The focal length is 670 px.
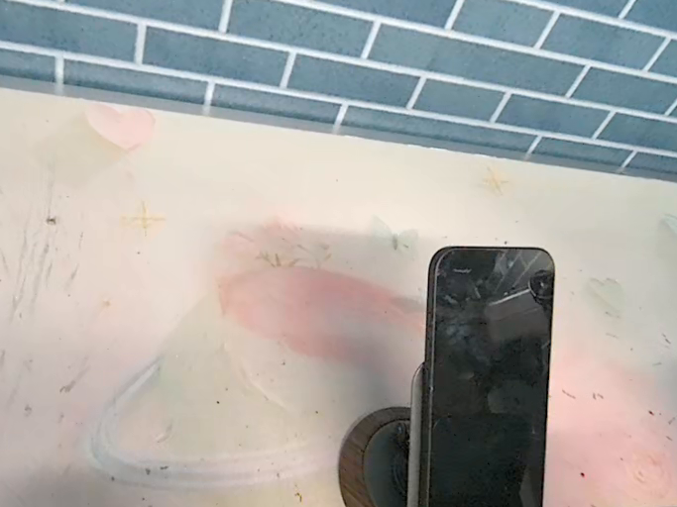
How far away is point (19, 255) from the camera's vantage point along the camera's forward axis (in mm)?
421

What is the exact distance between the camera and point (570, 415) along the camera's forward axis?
483mm

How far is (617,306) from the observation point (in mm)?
580

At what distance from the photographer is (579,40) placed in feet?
2.069

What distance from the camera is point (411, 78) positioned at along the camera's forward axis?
2.053 ft

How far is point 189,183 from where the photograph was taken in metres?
0.507

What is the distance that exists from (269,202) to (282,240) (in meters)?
0.036

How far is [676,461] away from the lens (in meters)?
0.488

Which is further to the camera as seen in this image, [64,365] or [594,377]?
[594,377]

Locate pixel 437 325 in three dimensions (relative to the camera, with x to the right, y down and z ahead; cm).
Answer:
(4.9, 3.5, 33.3)

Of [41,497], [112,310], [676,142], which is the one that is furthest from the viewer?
[676,142]

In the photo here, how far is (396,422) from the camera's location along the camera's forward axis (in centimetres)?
42.0

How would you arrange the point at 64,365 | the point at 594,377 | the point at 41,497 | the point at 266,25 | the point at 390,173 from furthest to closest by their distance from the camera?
1. the point at 390,173
2. the point at 266,25
3. the point at 594,377
4. the point at 64,365
5. the point at 41,497

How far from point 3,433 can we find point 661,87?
0.661 meters

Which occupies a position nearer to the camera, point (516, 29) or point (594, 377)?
point (594, 377)

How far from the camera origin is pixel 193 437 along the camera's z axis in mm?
381

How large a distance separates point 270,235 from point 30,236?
0.543 ft

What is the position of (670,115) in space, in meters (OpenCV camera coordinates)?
(0.352, -0.134, 0.726)

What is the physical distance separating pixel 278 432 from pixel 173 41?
32.2 centimetres

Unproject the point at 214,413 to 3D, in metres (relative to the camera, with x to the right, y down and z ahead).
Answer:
(-0.075, 0.091, 0.395)

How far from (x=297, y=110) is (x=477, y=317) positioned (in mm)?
345

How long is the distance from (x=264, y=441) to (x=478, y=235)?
0.274 meters

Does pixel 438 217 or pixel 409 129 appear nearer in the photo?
pixel 438 217
